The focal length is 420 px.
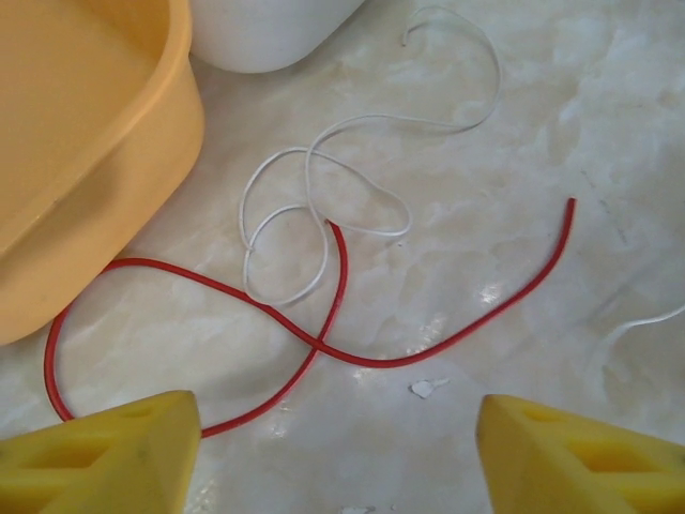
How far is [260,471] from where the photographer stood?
153 millimetres

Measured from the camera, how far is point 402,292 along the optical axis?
175 millimetres

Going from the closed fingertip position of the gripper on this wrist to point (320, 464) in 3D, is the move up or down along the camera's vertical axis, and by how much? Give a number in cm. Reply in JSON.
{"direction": "down", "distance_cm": 4.1}

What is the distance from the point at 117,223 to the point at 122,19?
0.306 feet

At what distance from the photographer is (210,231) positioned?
0.180 metres

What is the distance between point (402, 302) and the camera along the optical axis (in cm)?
17.4

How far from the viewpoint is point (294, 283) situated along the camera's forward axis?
0.175 m

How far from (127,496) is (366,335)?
4.47 inches

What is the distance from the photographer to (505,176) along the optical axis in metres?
0.194

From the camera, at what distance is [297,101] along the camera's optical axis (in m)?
0.201

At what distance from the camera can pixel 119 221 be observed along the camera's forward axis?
146 mm

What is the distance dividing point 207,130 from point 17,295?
10.5 centimetres

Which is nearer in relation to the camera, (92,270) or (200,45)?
(92,270)

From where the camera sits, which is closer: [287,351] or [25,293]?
[25,293]

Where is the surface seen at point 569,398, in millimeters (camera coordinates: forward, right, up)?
(165, 93, -55)

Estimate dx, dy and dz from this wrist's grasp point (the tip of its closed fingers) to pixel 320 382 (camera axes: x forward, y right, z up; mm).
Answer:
(70, -7, -13)

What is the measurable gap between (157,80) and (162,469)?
0.101 m

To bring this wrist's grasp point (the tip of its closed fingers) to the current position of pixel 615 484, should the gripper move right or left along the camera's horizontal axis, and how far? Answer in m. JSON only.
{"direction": "right", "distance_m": 0.039}

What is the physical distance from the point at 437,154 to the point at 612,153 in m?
0.086

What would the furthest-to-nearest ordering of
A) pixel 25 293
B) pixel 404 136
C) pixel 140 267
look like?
1. pixel 404 136
2. pixel 140 267
3. pixel 25 293

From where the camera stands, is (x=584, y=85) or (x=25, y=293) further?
(x=584, y=85)

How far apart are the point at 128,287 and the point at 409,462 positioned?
130 millimetres

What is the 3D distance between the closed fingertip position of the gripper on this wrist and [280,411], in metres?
0.073

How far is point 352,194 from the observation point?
18.8 centimetres

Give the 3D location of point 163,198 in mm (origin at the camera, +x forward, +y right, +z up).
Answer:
(167, -69, 25)

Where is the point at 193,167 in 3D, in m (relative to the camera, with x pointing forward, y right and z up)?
(0.188, -0.064, 0.042)

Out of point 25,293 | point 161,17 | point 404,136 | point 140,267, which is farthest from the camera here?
point 404,136
